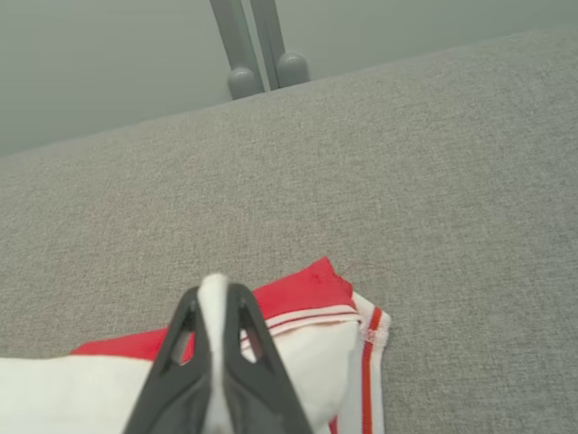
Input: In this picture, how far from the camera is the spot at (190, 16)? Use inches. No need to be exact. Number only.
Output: 25
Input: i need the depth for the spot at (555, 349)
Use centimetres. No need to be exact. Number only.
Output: 20
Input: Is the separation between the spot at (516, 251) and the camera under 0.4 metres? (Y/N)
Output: Y
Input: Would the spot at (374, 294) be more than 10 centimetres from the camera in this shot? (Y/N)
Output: Y
